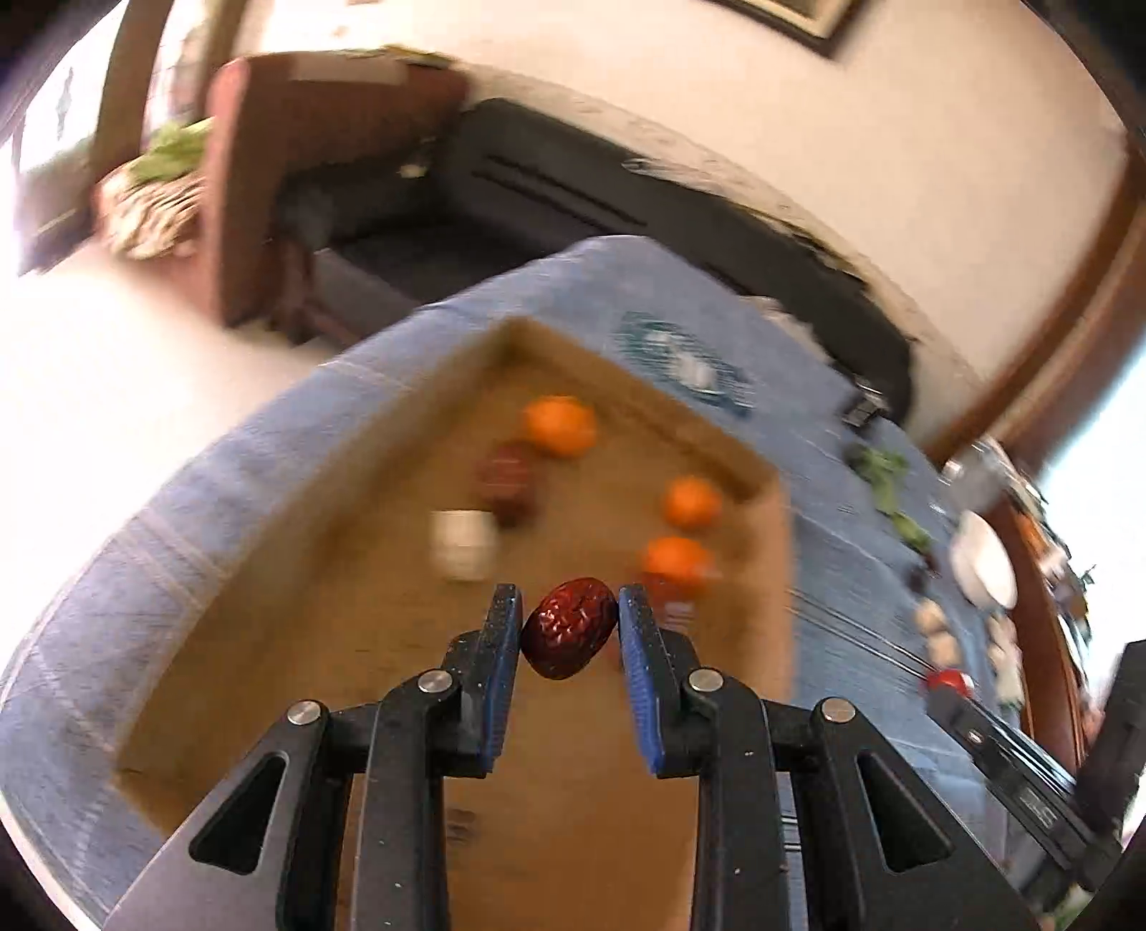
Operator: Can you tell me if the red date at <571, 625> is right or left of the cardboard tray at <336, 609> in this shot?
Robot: right
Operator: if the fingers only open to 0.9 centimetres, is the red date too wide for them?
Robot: yes
